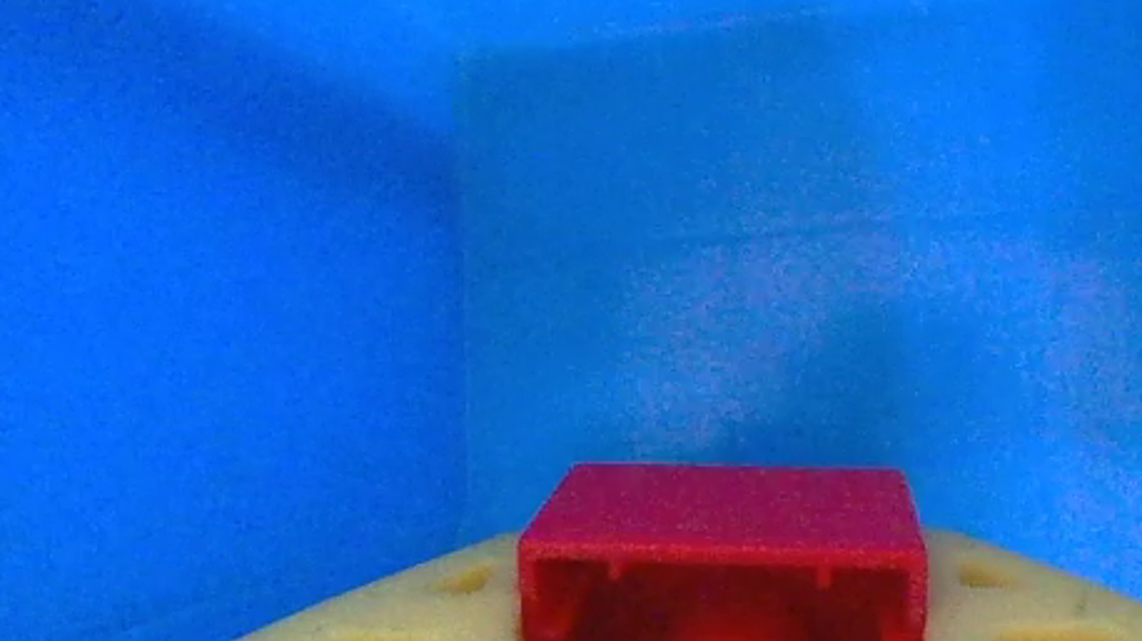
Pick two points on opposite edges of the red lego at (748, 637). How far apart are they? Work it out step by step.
Actual size ~ 3.0 cm
Edge pixels: (524, 637), (921, 637)
Apparent size = 921 - 524 = 397 px
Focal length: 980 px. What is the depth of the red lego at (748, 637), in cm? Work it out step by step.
Depth = focal length * actual size / apparent size = 980 * 3.0 / 397 = 7.4 cm
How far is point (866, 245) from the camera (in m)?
0.141
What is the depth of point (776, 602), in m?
0.075
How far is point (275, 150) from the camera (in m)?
0.106
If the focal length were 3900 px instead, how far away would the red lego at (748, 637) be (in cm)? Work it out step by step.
Depth = focal length * actual size / apparent size = 3900 * 3.0 / 397 = 29.5 cm
